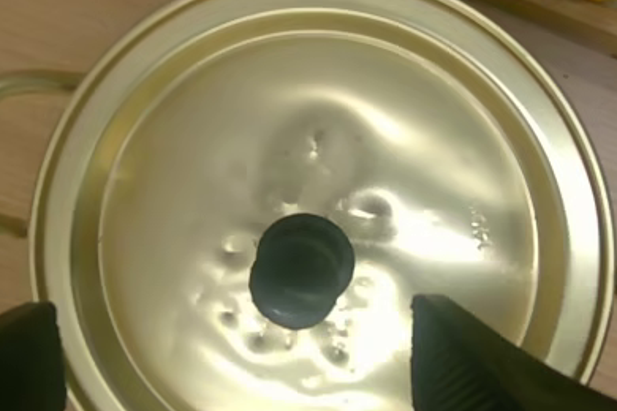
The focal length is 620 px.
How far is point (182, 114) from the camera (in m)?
0.185
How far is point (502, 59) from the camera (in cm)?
17.2
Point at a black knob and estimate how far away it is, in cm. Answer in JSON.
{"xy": [302, 271], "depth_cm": 15.4}
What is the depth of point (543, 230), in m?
0.176
